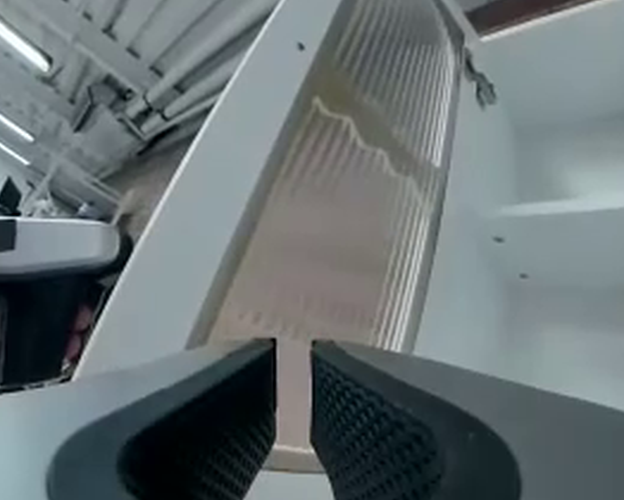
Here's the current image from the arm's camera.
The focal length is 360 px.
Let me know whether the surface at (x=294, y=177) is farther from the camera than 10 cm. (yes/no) Yes
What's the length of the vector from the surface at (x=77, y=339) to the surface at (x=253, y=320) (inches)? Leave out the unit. 4.4
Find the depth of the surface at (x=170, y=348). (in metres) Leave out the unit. 0.187
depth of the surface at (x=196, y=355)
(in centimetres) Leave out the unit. 10.2
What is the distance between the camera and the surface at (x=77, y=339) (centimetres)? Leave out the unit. 20.6
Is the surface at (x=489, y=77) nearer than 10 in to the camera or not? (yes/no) No
